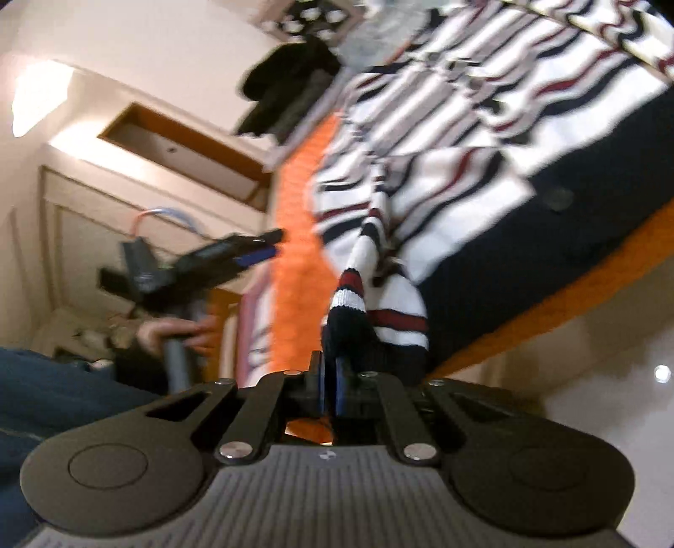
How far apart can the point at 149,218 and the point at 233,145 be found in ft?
4.534

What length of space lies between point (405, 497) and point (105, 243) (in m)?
3.890

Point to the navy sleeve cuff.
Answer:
[349,328]

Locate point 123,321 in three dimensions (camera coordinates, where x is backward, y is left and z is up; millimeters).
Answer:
(-3804, 2983, -519)

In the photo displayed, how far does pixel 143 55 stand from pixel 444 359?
1.633 m

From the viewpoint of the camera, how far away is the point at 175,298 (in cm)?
33.1

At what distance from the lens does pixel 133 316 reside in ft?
12.559

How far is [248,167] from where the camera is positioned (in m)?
3.687

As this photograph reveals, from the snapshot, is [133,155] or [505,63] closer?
[505,63]

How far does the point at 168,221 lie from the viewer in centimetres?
277.8

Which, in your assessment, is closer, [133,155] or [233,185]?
[133,155]

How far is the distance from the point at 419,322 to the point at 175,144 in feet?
13.482

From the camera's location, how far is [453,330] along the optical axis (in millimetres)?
221

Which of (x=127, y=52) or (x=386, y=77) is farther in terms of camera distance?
(x=127, y=52)

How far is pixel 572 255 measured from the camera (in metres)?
0.157

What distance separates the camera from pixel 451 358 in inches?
8.81

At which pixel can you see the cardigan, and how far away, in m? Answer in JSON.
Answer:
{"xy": [463, 138], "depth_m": 0.262}

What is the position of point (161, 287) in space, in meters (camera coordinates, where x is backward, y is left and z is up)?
(-0.308, 0.184, -0.002)

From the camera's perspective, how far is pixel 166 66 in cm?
103.1
